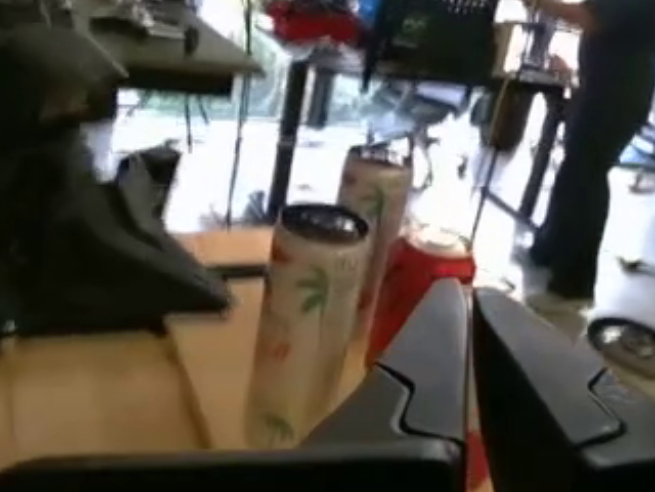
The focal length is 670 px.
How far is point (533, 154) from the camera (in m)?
3.561
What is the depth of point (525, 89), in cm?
276.8
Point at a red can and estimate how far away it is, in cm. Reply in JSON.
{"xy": [432, 257], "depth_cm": 46.6}
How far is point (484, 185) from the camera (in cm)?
346.3
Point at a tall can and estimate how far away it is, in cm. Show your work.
Position in the image: (322, 232)
Edge pixels: (261, 320), (352, 335)
Span in the image = sqrt((352 - 261)^2 + (335 - 320)^2) = 92 px
True span ≈ 5.4 cm
Depth = focal length * true span / span in the image = 670 * 5.4 / 92 = 39.3 cm
